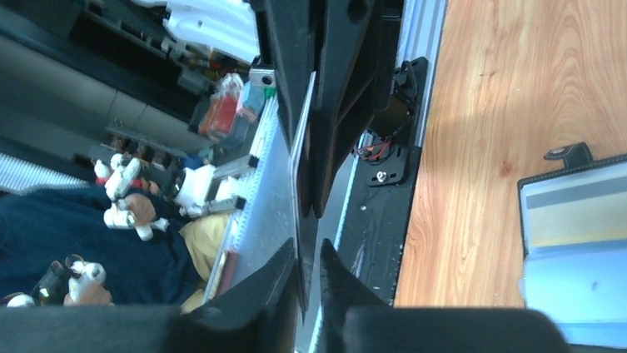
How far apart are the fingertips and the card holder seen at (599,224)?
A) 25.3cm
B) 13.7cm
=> A
